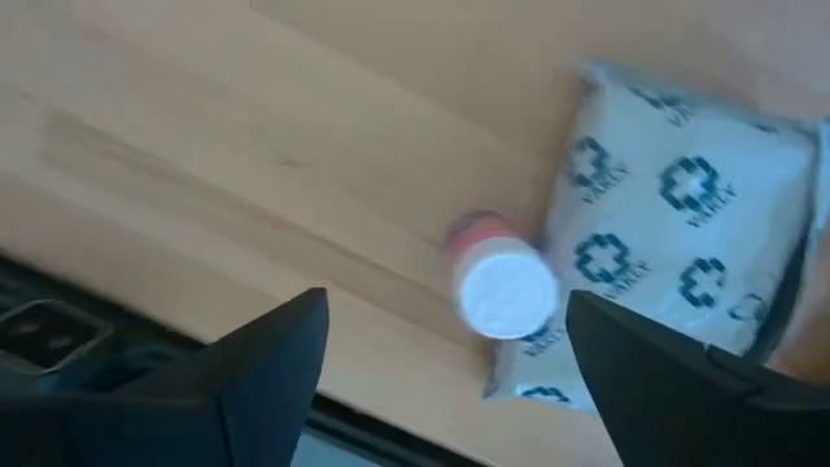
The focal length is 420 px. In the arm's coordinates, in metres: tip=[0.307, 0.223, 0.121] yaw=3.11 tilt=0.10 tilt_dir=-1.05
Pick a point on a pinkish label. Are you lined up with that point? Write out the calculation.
Pinkish label: pixel (503, 288)
Where the gripper would land: (446, 208)
Gap right in the image ≈ 0.019 m
Gap up in the image ≈ -0.011 m
Image right, in the arm's axes = (cos(yaw), sin(yaw)) = (cos(3.11), sin(3.11)) = (-1.000, 0.032)
Image up, in the arm's axes = (-sin(yaw), cos(yaw)) = (-0.032, -1.000)
Move = gap right * image right + gap up * image up = 0.019 * (-1.000, 0.032) + (-0.011) * (-0.032, -1.000) = (-0.019, 0.012) m
Goal = tip + move = (0.307, 0.223) + (-0.019, 0.012) = (0.288, 0.235) m
Length of the move = sqrt((-0.019)^2 + 0.012^2) = 0.022 m
Lined up (within 0.02 m)? 0.022 >= 0.02, so no
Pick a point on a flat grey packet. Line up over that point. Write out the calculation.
Flat grey packet: pixel (675, 222)
Where the gripper would land: (446, 208)
Gap right in the image ≈ 0.091 m
Gap up in the image ≈ 0.008 m (measured parallel to the ground, though from here the point appears below the landing spot)
Image right, in the arm's axes = (cos(yaw), sin(yaw)) = (cos(3.11), sin(3.11)) = (-1.000, 0.032)
Image up, in the arm's axes = (-sin(yaw), cos(yaw)) = (-0.032, -1.000)
Move = gap right * image right + gap up * image up = 0.091 * (-1.000, 0.032) + 0.008 * (-0.032, -1.000) = (-0.091, -0.005) m
Goal = tip + move = (0.307, 0.223) + (-0.091, -0.005) = (0.216, 0.218) m
Length of the move = sqrt((-0.091)^2 + (-0.005)^2) = 0.091 m
Lined up already (within 0.02 m)? 0.091 >= 0.02, so no
